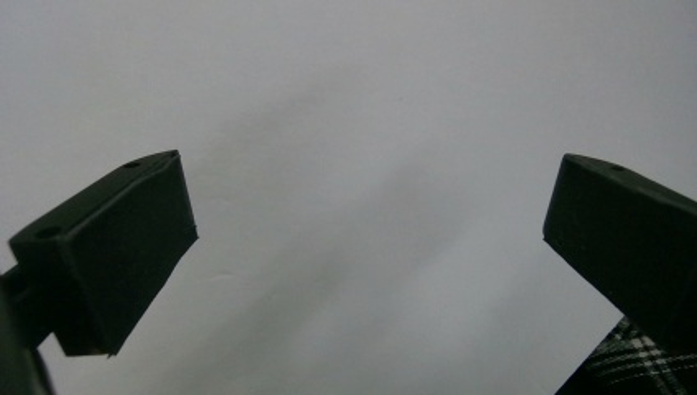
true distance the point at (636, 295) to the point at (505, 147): 130 mm
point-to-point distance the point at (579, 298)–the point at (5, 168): 269 mm
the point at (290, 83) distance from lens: 195 mm
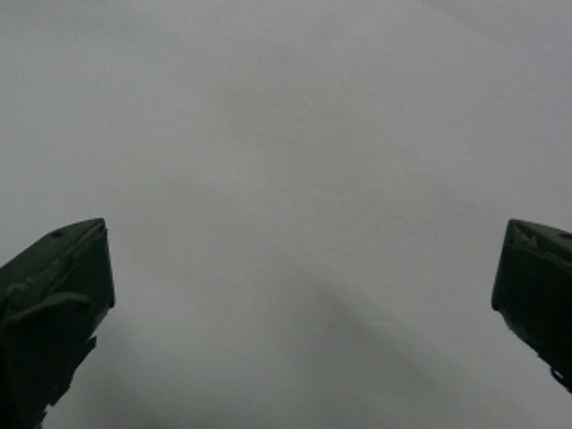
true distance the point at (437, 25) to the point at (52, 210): 196 mm
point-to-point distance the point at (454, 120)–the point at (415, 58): 37 mm
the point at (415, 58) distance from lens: 186 mm
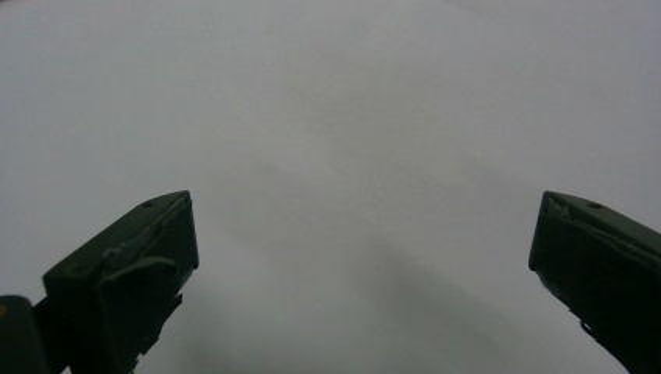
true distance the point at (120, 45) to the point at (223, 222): 139 mm
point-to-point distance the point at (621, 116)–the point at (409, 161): 109 mm
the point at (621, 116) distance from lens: 167 mm
